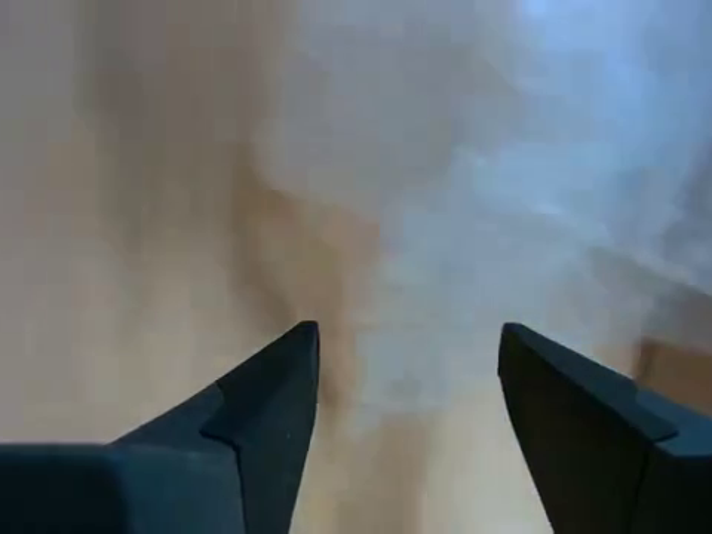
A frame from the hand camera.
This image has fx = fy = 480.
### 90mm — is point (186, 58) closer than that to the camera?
no

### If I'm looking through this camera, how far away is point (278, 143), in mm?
147

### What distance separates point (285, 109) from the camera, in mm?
144

